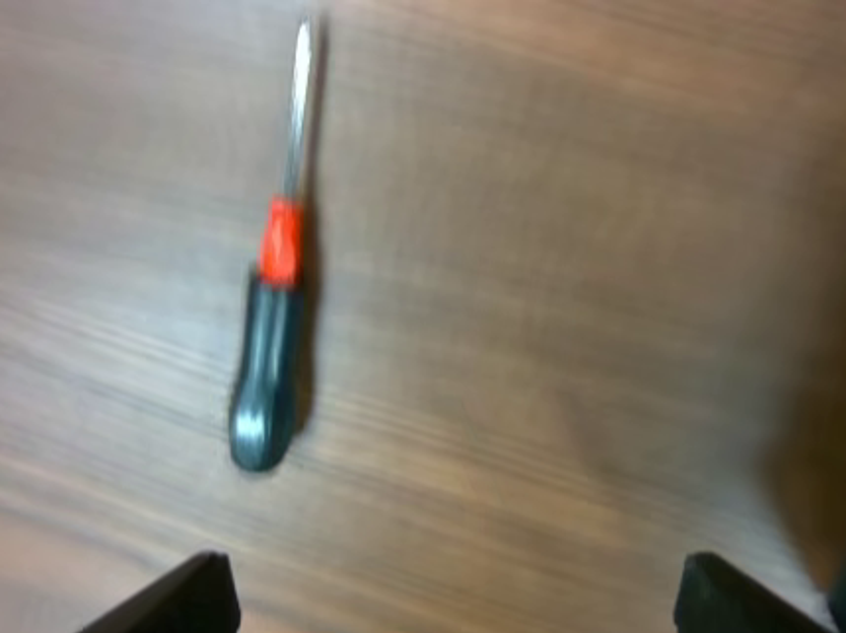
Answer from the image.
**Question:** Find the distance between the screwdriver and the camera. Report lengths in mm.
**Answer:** Its depth is about 208 mm.

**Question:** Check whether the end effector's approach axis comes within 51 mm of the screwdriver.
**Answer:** No

